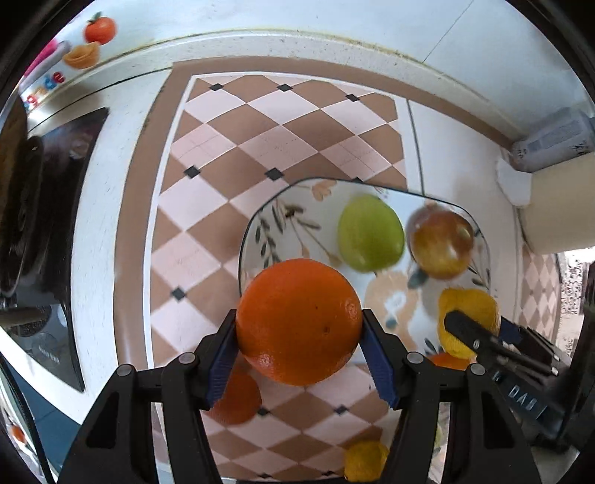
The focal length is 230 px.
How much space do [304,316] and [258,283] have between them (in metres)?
0.023

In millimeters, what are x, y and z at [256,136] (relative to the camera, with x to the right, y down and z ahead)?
(-44, -120, 211)

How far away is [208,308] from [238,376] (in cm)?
6.8

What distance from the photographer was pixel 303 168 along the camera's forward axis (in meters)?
0.214

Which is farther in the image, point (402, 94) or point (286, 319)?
point (402, 94)

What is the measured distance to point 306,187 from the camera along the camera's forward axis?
187 mm

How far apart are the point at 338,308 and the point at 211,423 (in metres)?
0.218

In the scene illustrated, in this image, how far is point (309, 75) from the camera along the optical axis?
0.223 meters

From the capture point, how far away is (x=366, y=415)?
204 millimetres

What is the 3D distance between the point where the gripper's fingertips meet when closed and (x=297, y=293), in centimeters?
4.5

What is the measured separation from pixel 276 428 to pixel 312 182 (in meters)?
0.251

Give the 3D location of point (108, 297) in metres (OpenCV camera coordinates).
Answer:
(-0.208, 0.049, 0.180)

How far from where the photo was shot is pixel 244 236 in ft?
0.568

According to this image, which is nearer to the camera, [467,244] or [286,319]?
[286,319]

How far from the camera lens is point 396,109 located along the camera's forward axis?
9.23 inches

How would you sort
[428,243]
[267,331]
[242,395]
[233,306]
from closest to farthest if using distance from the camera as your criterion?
[267,331], [242,395], [428,243], [233,306]

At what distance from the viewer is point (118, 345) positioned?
0.177m

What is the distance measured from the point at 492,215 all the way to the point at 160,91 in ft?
1.626

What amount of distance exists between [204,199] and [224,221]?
0.031 m

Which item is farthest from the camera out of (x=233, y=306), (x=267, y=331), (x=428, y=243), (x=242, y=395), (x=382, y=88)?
(x=382, y=88)

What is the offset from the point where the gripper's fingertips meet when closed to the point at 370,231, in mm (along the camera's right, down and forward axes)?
(52, -50, 28)

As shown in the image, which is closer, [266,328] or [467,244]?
[266,328]

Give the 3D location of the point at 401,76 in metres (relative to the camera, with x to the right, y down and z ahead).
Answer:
(0.145, -0.250, 0.227)

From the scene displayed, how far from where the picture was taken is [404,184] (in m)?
0.226

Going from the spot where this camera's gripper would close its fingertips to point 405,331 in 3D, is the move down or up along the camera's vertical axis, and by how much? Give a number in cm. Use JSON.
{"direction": "down", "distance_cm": 4.5}

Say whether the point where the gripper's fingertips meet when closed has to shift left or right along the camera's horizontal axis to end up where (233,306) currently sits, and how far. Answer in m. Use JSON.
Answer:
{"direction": "left", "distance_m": 0.059}

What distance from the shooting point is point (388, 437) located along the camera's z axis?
0.670 ft
